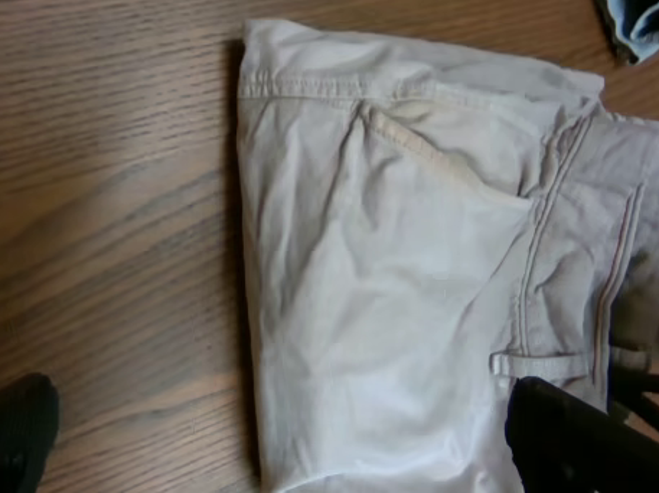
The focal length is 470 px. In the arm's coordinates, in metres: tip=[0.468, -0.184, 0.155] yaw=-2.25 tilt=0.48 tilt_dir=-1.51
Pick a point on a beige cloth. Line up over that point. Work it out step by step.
Beige cloth: pixel (405, 335)
Where the gripper would land: (171, 258)
Error right in the image: about 0.114 m
Error up in the image: about -0.039 m
Image right, in the arm's axes = (cos(yaw), sin(yaw)) = (cos(-2.25), sin(-2.25)) = (-0.628, -0.778)
Image up, in the arm's axes = (-sin(yaw), cos(yaw)) = (0.778, -0.628)
Move = error right * image right + error up * image up = 0.114 * (-0.628, -0.778) + (-0.039) * (0.778, -0.628) = (-0.102, -0.064) m
New position = tip + move = (0.468, -0.184) + (-0.102, -0.064) = (0.366, -0.248) m
Distance to move = sqrt((-0.102)^2 + (-0.064)^2) = 0.120 m
Already lined up (within 0.02 m)? 0.120 >= 0.02, so no
